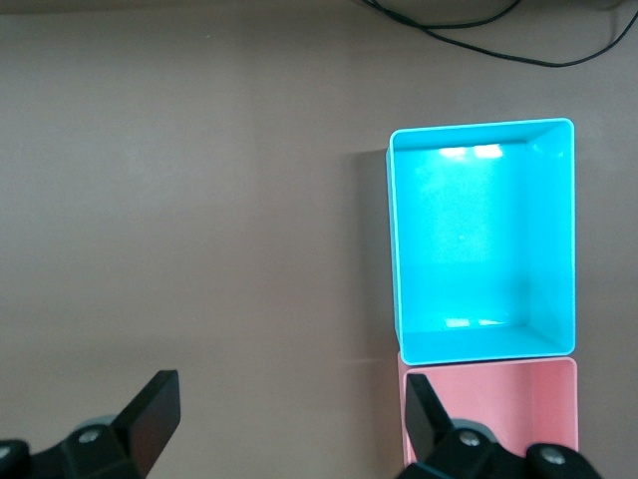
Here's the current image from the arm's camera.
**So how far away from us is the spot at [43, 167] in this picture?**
roughly 61 cm

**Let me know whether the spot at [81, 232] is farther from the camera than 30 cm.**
yep

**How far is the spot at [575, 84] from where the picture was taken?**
roughly 58 cm

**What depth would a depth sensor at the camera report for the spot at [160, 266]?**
roughly 62 cm

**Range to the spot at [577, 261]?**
roughly 61 cm

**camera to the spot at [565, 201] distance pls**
roughly 52 cm

